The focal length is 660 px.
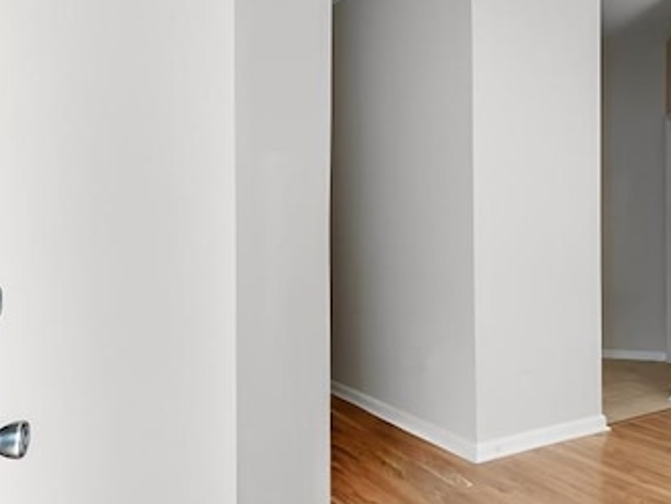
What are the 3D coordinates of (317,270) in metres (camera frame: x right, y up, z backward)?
(-0.06, -0.06, -2.11)

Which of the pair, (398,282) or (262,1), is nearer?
(262,1)

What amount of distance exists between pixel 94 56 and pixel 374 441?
275 cm

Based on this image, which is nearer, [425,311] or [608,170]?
[425,311]

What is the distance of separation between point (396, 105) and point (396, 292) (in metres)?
1.07

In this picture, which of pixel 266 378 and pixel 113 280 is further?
pixel 266 378

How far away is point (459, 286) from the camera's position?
3.30m

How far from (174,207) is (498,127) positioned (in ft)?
7.38

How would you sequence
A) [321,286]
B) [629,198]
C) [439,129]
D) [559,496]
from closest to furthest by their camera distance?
[321,286], [559,496], [439,129], [629,198]

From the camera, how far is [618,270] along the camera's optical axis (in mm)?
5927

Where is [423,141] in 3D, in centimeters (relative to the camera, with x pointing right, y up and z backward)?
(48, 60, -351)

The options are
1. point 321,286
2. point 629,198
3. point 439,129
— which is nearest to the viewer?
point 321,286

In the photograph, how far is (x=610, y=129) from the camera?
587cm

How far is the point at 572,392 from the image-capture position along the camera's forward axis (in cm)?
357

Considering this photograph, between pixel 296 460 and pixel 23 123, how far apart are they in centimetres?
124

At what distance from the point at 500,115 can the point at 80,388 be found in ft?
8.46

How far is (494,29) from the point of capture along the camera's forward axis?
320 centimetres

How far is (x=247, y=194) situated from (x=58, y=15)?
58 cm

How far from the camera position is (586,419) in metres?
3.61

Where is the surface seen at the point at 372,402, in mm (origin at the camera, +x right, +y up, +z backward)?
(226, -902, -4033)

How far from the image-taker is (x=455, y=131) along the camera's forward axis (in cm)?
327

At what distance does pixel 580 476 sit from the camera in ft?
9.90

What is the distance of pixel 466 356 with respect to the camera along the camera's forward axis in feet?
10.7
